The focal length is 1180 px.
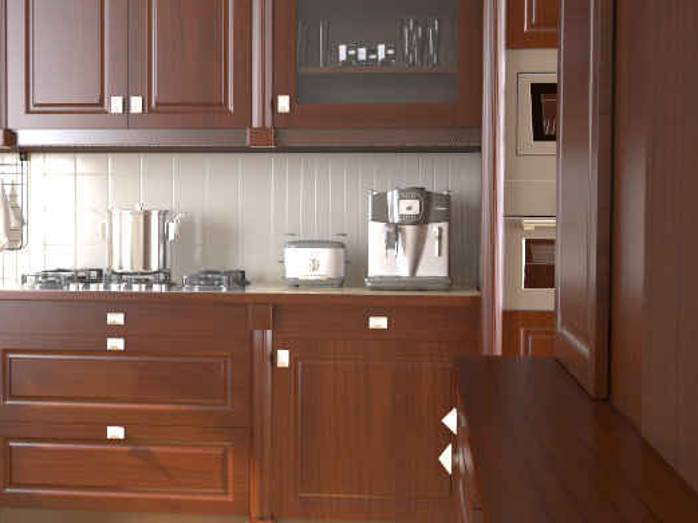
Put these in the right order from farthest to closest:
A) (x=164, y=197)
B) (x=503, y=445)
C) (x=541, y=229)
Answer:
(x=164, y=197) → (x=541, y=229) → (x=503, y=445)

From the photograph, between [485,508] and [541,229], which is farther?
[541,229]

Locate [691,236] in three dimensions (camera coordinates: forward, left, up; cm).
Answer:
(138, -39, 3)

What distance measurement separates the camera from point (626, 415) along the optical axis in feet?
4.91

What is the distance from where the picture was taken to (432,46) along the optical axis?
3.60m

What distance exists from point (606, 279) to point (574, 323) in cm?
24

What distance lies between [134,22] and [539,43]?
4.05 feet

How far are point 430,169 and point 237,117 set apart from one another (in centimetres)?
77

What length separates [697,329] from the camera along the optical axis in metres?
1.39

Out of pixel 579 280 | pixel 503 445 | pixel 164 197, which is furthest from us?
pixel 164 197

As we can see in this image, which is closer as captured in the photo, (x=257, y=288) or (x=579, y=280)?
(x=579, y=280)

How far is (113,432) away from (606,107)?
2.33 metres

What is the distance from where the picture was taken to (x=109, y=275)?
378 cm

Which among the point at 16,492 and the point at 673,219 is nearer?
the point at 673,219

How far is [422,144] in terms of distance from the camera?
3.62 metres

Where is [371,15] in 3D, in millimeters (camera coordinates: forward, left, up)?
(3607, -68, 748)

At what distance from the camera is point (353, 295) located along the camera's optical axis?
3.48 metres

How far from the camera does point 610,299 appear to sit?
5.35 ft

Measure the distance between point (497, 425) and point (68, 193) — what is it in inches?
118

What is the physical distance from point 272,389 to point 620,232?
213 centimetres

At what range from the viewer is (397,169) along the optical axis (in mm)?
4075

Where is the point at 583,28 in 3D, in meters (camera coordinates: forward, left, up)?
(1.76, -0.34, 0.34)

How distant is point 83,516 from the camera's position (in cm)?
362
